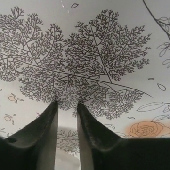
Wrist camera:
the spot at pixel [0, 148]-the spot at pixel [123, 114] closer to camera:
the spot at pixel [0, 148]
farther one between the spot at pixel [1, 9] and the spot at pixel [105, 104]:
the spot at pixel [105, 104]
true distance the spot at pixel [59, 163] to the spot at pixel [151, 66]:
16 centimeters
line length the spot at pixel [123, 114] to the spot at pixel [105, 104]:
2 centimeters
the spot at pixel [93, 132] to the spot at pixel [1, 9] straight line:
8 centimeters
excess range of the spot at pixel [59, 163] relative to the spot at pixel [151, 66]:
9 centimeters
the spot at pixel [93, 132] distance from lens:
9 centimeters
